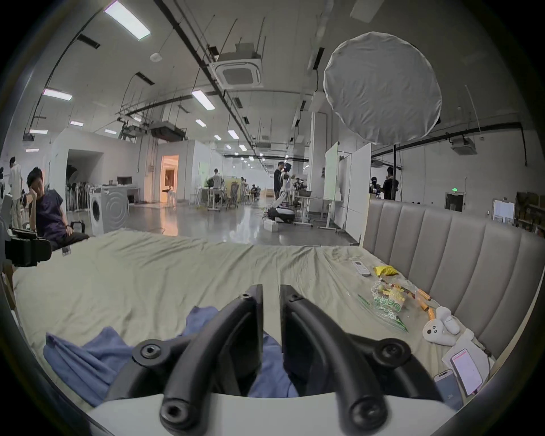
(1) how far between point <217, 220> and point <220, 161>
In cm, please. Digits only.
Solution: 430.7
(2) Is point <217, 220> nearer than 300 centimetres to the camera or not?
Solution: no
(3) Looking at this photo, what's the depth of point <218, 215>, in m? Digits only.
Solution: 4.570
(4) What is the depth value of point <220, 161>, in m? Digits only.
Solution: 7.187
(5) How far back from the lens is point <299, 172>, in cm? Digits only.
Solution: 719.7
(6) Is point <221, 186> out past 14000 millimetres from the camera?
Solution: no
